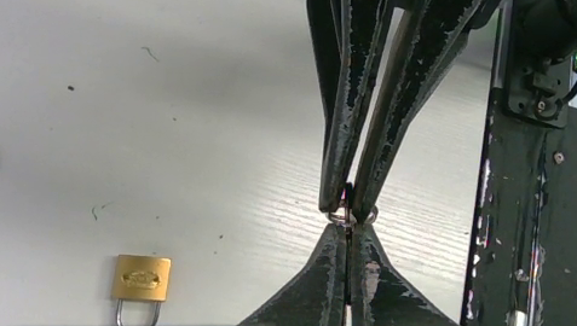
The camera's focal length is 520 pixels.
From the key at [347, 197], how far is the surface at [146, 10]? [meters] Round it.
About 0.37 meters, straight-line.
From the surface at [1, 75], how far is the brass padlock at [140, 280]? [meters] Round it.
About 0.19 meters, straight-line.
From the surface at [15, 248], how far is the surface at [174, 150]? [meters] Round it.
About 0.13 meters, straight-line.
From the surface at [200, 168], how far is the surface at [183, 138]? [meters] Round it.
About 0.03 meters, straight-line.
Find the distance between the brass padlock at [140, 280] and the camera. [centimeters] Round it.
Its depth is about 39 centimeters.
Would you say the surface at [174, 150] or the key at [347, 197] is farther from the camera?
Farther: the surface at [174, 150]
